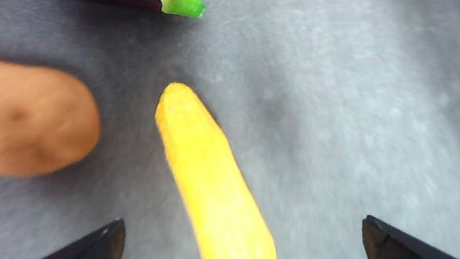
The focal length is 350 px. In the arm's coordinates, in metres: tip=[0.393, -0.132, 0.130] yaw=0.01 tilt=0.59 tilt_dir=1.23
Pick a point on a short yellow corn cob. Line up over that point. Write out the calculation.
Short yellow corn cob: at (213, 187)
Going straight down, the gripper lands at: (216, 227)
Error right in the picture: about -0.002 m
Error up in the picture: about 0.024 m
Picture right, in the arm's axes = (cos(yaw), sin(yaw)) = (cos(0.01), sin(0.01)) = (1.000, 0.010)
Picture up, in the arm's axes = (-sin(yaw), cos(yaw)) = (-0.010, 1.000)
Move = error right * picture right + error up * picture up = -0.002 * (1.000, 0.010) + 0.024 * (-0.010, 1.000) = (-0.002, 0.024) m
New position = tip + move = (0.393, -0.132) + (-0.002, 0.024) = (0.391, -0.108) m
Distance to move = sqrt((-0.002)^2 + 0.024^2) = 0.024 m
Lined up to begin with (within 0.02 m)? 0.024 >= 0.02, so no
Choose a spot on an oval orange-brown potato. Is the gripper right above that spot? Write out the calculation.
Oval orange-brown potato: at (36, 118)
Going straight down, the gripper lands at: (216, 227)
Error right in the picture: about -0.093 m
Error up in the picture: about 0.055 m
Picture right, in the arm's axes = (cos(yaw), sin(yaw)) = (cos(0.01), sin(0.01)) = (1.000, 0.010)
Picture up, in the arm's axes = (-sin(yaw), cos(yaw)) = (-0.010, 1.000)
Move = error right * picture right + error up * picture up = -0.093 * (1.000, 0.010) + 0.055 * (-0.010, 1.000) = (-0.094, 0.054) m
New position = tip + move = (0.393, -0.132) + (-0.094, 0.054) = (0.299, -0.078) m
Distance to move = sqrt((-0.094)^2 + 0.054^2) = 0.108 m
Lined up (within 0.02 m)? 0.108 >= 0.02, so no
